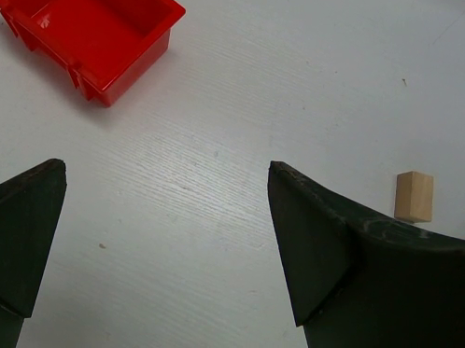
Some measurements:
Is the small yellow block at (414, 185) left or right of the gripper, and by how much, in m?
0.258 meters right
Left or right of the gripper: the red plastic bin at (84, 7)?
left
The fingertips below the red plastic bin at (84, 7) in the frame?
yes
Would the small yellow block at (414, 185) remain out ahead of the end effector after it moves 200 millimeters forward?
no
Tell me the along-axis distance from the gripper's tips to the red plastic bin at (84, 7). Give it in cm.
30.5 centimeters
